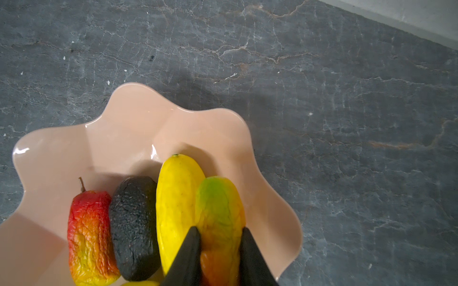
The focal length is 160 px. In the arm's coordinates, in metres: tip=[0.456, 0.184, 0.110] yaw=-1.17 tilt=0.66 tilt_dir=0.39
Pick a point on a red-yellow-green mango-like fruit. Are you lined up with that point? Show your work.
Red-yellow-green mango-like fruit: at (94, 270)
Spot straight below the gripper: (220, 233)
Error right in the picture: about -0.109 m
Error up in the picture: about -0.045 m
Picture right, in the arm's axes = (cos(yaw), sin(yaw)) = (cos(-1.17), sin(-1.17)) = (0.390, -0.921)
Picture up, in the arm's axes = (-sin(yaw), cos(yaw)) = (0.921, 0.390)
Move = error right * picture right + error up * picture up = -0.109 * (0.390, -0.921) + (-0.045) * (0.921, 0.390) = (-0.084, 0.083) m
Target = tip + move = (0.456, 0.184) + (-0.084, 0.083) = (0.372, 0.267) m
Distance to move = sqrt((-0.084)^2 + 0.083^2) = 0.118 m
Lined up (within 0.02 m)? 0.118 >= 0.02, so no
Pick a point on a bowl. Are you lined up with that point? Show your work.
Bowl: at (143, 129)
Spot straight below the gripper: (220, 233)
Error right in the picture: about -0.077 m
Error up in the picture: about 0.075 m
Picture right, in the arm's axes = (cos(yaw), sin(yaw)) = (cos(-1.17), sin(-1.17)) = (0.390, -0.921)
Picture up, in the arm's axes = (-sin(yaw), cos(yaw)) = (0.921, 0.390)
Move = error right * picture right + error up * picture up = -0.077 * (0.390, -0.921) + 0.075 * (0.921, 0.390) = (0.039, 0.100) m
Target = tip + move = (0.456, 0.184) + (0.039, 0.100) = (0.495, 0.284) m
Distance to move = sqrt(0.039^2 + 0.100^2) = 0.107 m
Lined up (within 0.02 m)? 0.107 >= 0.02, so no
